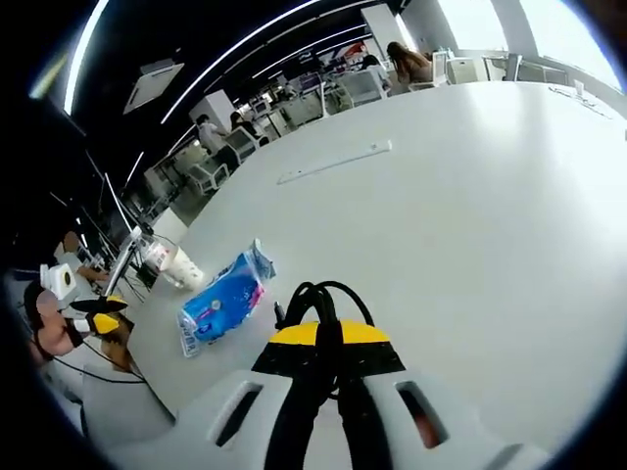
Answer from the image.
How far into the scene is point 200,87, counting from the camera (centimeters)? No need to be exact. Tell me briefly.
From the viewpoint of this photo, point 200,87 is 346 cm away.
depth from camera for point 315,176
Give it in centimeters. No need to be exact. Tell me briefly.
Relative to the camera, point 315,176 sits at a depth of 45 cm.
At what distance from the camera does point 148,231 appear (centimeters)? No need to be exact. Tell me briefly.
In camera coordinates, point 148,231 has a depth of 60 cm.
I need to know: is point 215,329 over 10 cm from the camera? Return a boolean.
True
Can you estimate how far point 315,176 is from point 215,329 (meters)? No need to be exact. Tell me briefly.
Point 215,329 and point 315,176 sit about 0.36 m from each other.
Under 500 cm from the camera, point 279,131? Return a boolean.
True
